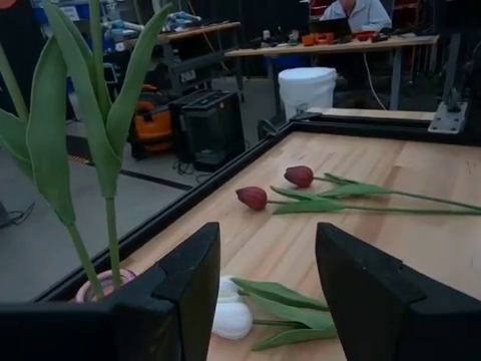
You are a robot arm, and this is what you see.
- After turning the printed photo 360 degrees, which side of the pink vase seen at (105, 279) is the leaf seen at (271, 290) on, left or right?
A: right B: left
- A: right
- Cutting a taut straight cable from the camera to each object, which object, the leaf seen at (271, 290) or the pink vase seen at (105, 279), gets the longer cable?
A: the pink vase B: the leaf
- B: the leaf
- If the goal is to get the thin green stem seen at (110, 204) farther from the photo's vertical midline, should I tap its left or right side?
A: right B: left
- A: right
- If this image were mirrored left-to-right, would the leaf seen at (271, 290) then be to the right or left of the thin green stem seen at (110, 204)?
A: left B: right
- A: left
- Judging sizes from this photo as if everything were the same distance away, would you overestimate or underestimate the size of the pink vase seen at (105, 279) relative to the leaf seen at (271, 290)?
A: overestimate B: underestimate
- A: overestimate
